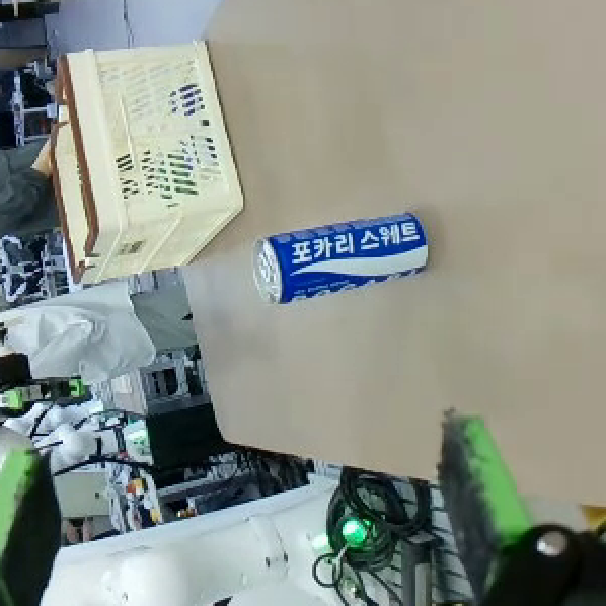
Query: If the camera pans steadily, which direction, left or right, makes the basket at (146, 181) drop out of view soonest? Return JSON.
Result: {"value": "right"}
Query: In standard image coordinates, is the x value of the basket at (146, 181) greater than half the image width? Return JSON.
Result: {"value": "no"}
